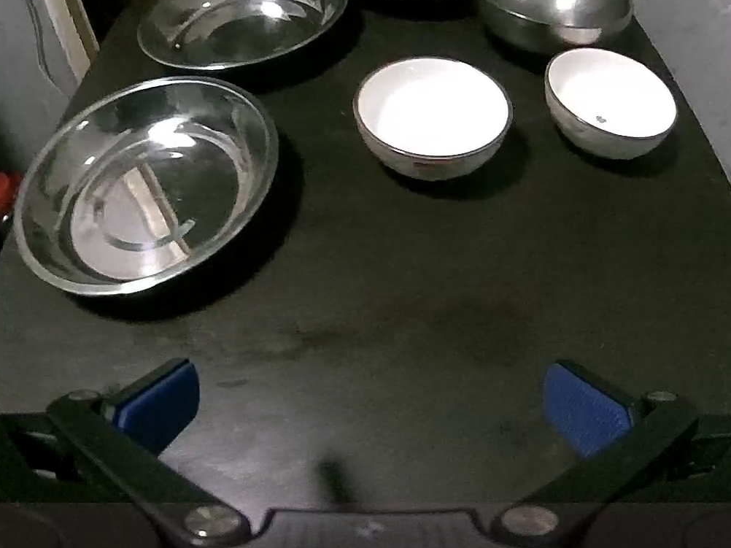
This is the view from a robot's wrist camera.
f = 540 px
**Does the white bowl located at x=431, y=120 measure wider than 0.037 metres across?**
Yep.

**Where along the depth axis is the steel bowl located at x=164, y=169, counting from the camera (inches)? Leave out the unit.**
12.3

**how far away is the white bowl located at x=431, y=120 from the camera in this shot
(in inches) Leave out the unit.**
12.1

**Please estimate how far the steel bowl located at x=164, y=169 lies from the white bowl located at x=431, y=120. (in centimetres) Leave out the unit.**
16.4

